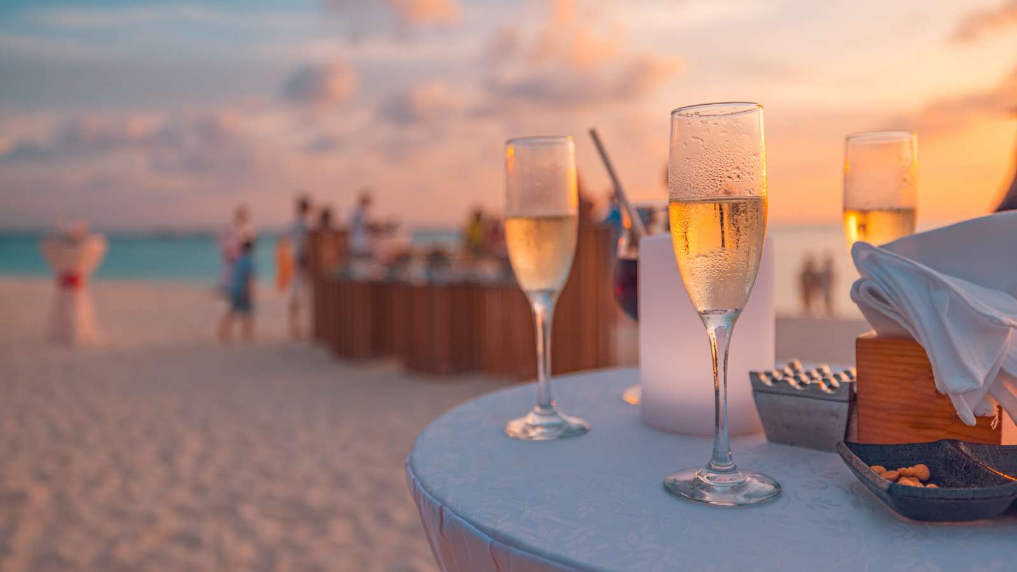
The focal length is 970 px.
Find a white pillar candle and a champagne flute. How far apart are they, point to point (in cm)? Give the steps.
White pillar candle: at (691, 346), depth ~ 63.3 cm
Champagne flute: at (719, 262), depth ~ 50.4 cm
Gap in the image plane ~ 5.3 cm
Depth gap = 63.3 - 50.4 = 12.9 cm
Straight-line distance = sqrt(gap in the image plane**2 + depth gap**2) = sqrt(5.3**2 + 12.9**2) = 13.9 cm
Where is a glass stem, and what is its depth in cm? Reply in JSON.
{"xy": [719, 389], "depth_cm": 50.0}
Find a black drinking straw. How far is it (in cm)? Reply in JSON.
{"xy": [618, 189], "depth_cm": 72.4}
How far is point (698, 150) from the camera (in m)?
0.50
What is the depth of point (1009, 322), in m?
0.51
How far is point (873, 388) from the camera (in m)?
0.56
